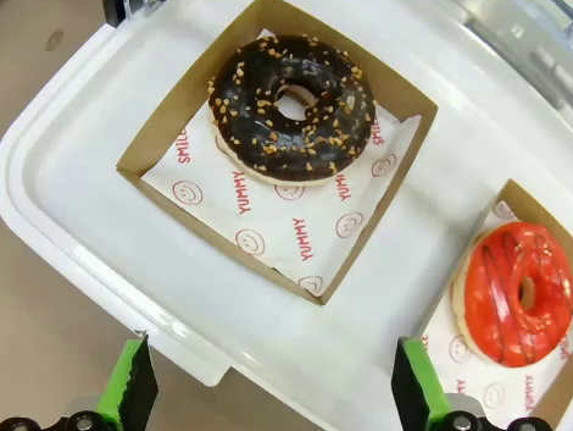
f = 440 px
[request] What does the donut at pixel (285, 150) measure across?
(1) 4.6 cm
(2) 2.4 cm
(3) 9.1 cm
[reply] (3)
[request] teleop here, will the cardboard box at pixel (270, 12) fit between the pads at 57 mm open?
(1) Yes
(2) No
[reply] (2)
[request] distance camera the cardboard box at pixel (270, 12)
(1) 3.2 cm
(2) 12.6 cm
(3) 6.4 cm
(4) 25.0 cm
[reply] (4)
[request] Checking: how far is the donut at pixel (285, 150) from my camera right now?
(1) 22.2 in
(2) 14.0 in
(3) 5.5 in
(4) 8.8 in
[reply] (4)
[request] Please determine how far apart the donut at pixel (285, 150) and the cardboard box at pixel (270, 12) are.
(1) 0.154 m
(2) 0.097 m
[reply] (2)
